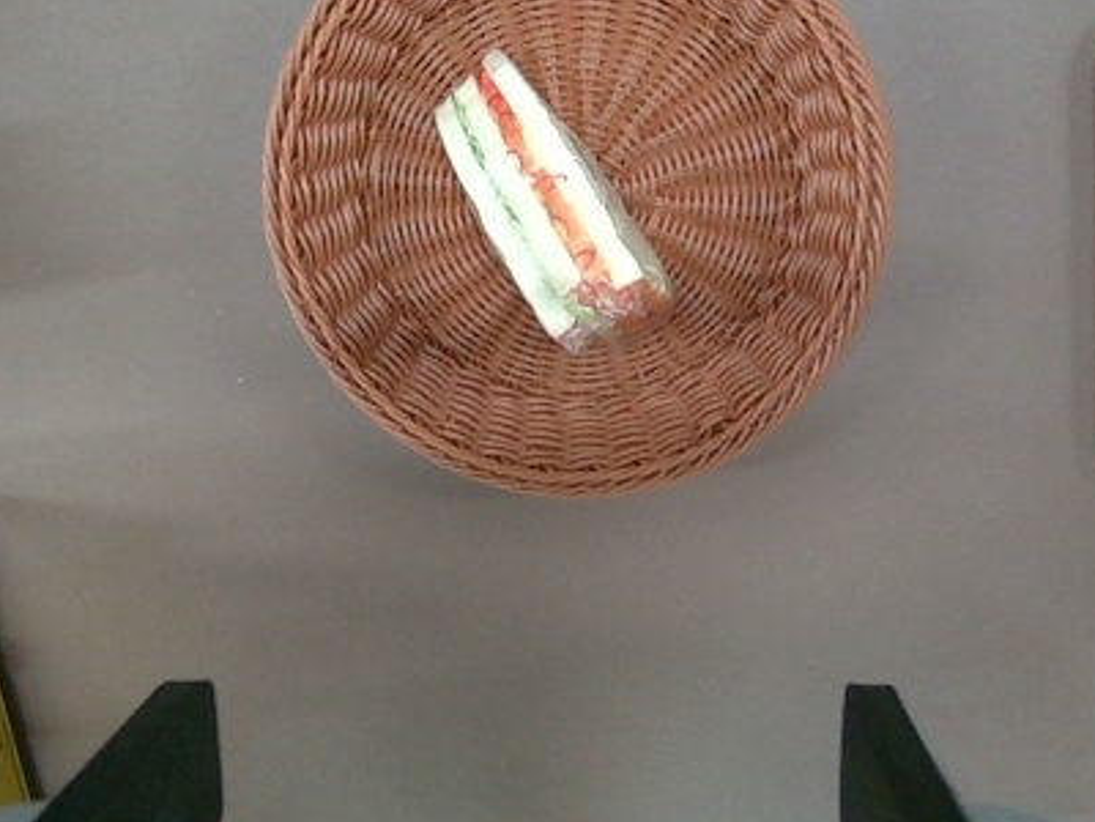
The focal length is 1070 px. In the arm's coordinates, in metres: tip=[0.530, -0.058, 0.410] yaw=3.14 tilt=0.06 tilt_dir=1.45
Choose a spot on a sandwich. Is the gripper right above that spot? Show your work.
Sandwich: at (548, 209)
Going straight down, the gripper lands at: (588, 334)
Offset right in the image ≈ -0.017 m
Offset up in the image ≈ 0.048 m
Image right, in the arm's axes = (cos(yaw), sin(yaw)) = (cos(3.14), sin(3.14)) = (-1.000, 0.002)
Image up, in the arm's axes = (-sin(yaw), cos(yaw)) = (-0.002, -1.000)
Move = offset right × image right + offset up × image up = -0.017 × (-1.000, 0.002) + 0.048 × (-0.002, -1.000) = (0.017, -0.048) m
New position = tip + move = (0.530, -0.058) + (0.017, -0.048) = (0.547, -0.106) m
Length of the move = √(0.017² + (-0.048)²) = 0.051 m
Lined up (within 0.02 m)? 0.051 ≥ 0.02, so no
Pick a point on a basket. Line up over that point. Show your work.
Basket: at (365, 72)
Going straight down, the gripper lands at: (588, 334)
Offset right in the image ≈ -0.108 m
Offset up in the image ≈ 0.109 m
Image right, in the arm's axes = (cos(yaw), sin(yaw)) = (cos(3.14), sin(3.14)) = (-1.000, 0.002)
Image up, in the arm's axes = (-sin(yaw), cos(yaw)) = (-0.002, -1.000)
Move = offset right × image right + offset up × image up = -0.108 × (-1.000, 0.002) + 0.109 × (-0.002, -1.000) = (0.108, -0.109) m
New position = tip + move = (0.530, -0.058) + (0.108, -0.109) = (0.638, -0.167) m
Length of the move = √(0.108² + (-0.109)²) = 0.153 m
Lined up before moving (within 0.02 m)? 0.153 ≥ 0.02, so no
